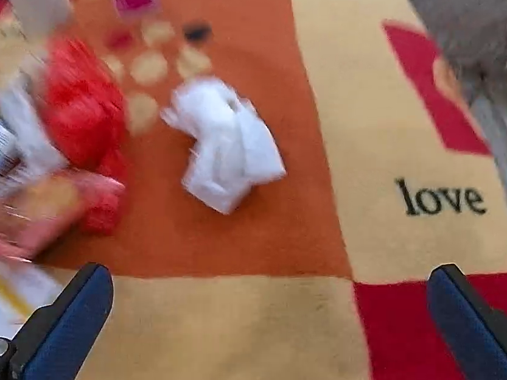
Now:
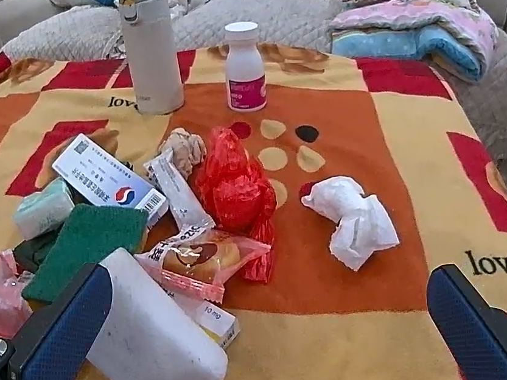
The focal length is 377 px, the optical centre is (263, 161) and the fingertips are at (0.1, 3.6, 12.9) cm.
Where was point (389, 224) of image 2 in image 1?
[269, 145]
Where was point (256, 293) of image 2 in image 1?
[98, 248]
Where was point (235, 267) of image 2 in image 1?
[68, 214]
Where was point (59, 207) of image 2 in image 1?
out of view
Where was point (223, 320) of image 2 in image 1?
[41, 288]
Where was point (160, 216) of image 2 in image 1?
[7, 157]
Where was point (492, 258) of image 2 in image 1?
[437, 190]
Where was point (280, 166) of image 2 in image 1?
[156, 78]
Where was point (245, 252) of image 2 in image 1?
[86, 193]
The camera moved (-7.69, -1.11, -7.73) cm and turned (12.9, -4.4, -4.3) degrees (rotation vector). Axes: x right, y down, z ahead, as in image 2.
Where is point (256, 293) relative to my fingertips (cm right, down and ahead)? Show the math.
In image 1: (98, 248)
Lens distortion: too large to triangulate
Depth by eye ≈ 26.0 cm
Right of the camera ≈ -0.5 cm
Down from the camera ≈ 9.5 cm
From the fingertips = (right, down, depth) - fingertips = (-0.5, 9.5, 26.0) - (0.1, 3.6, 12.9) = (-0.6, 5.9, 13.1) cm
Is that point where the fingertips would close? no
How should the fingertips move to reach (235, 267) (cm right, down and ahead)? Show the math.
In image 1: (68, 214)
Lens distortion: too large to triangulate
Depth by eye ≈ 25.1 cm
Right of the camera = (x - centre x) * depth / focal length = (235 - 263) * 25.1 / 377 = -1.9 cm
Down from the camera = (y - centre y) * depth / focal length = (267 - 161) * 25.1 / 377 = 7.1 cm
From the fingertips = (right, down, depth) - fingertips = (-1.9, 7.1, 25.1) - (0.1, 3.6, 12.9) = (-2.0, 3.5, 12.2) cm
Is that point where the fingertips would close? no
